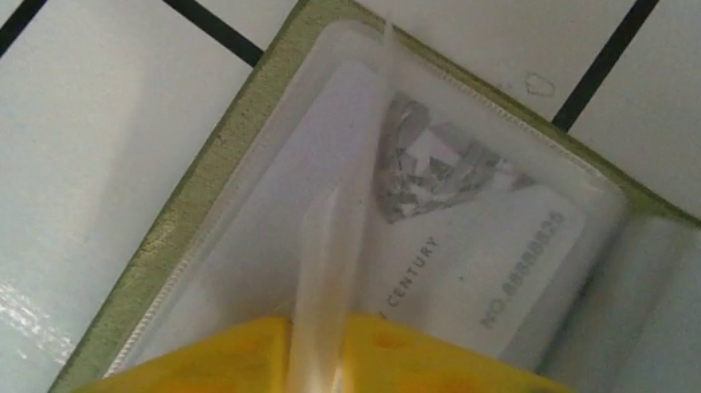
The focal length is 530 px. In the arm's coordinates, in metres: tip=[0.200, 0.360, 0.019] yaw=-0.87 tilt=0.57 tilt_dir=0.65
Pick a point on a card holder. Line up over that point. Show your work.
Card holder: pixel (183, 226)
Spot straight below the gripper: (312, 344)
Gap right in the image ≈ -0.024 m
Gap up in the image ≈ 0.021 m
Image right, in the arm's axes = (cos(yaw), sin(yaw)) = (cos(-0.87), sin(-0.87)) = (0.645, -0.764)
Image up, in the arm's axes = (-sin(yaw), cos(yaw)) = (0.764, 0.645)
Move = gap right · image right + gap up · image up = -0.024 · (0.645, -0.764) + 0.021 · (0.764, 0.645) = (0.001, 0.032) m
Goal = tip + move = (0.200, 0.360) + (0.001, 0.032) = (0.201, 0.392) m
Distance to move = √(0.001² + 0.032²) = 0.032 m
Lined up before the move (within 0.02 m)? 0.032 ≥ 0.02, so no
